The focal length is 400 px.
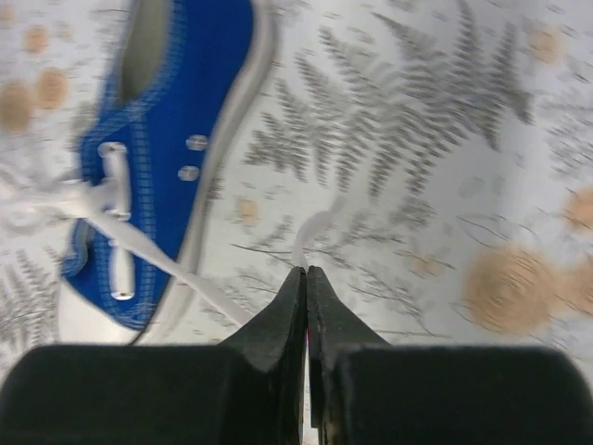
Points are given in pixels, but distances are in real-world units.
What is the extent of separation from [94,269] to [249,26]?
0.161 metres

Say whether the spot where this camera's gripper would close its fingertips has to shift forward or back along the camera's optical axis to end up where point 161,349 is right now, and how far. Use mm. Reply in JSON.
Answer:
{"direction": "back", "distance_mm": 115}

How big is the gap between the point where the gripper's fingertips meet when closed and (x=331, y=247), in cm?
8.5

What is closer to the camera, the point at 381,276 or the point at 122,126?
the point at 122,126

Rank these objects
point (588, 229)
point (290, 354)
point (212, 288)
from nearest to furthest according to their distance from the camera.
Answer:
point (290, 354) → point (588, 229) → point (212, 288)

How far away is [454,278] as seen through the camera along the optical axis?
0.210 m

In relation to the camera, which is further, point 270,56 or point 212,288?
point 212,288

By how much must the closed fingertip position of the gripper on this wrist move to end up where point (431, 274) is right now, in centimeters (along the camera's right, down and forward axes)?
(6.9, 0.8, 6.5)

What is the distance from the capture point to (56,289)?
0.312 meters

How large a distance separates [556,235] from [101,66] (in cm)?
30.1

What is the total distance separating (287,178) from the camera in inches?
9.42

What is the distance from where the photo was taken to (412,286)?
0.714 feet

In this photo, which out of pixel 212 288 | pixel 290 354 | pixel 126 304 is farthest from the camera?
pixel 212 288

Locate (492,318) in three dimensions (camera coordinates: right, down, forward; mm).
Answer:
(102, 50, 205)

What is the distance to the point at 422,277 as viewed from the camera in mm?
216

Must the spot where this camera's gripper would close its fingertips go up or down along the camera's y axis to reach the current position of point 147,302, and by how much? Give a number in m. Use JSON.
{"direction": "down", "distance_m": 0.027}

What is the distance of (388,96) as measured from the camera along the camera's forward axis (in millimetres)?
215

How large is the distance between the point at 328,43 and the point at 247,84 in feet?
0.169

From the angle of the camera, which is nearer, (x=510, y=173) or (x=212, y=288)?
(x=510, y=173)

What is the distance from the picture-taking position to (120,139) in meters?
0.198

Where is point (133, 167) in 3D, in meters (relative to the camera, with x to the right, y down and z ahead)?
(-0.081, -0.028, 0.204)

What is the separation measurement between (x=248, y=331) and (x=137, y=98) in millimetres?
150

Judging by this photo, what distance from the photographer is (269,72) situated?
239 millimetres

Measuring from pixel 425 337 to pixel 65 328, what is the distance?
0.265 metres

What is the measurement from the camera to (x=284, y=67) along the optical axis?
235 mm

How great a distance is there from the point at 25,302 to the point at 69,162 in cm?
12.3

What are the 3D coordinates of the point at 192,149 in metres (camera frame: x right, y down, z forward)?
(-0.055, -0.039, 0.215)
